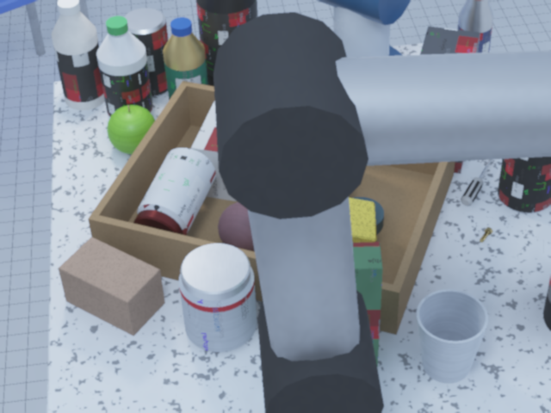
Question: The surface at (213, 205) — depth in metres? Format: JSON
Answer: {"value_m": 1.48}

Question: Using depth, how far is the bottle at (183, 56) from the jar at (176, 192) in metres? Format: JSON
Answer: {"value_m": 0.26}

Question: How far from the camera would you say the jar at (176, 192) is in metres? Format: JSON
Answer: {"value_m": 1.38}

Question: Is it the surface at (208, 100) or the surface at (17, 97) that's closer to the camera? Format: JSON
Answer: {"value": "surface at (208, 100)"}

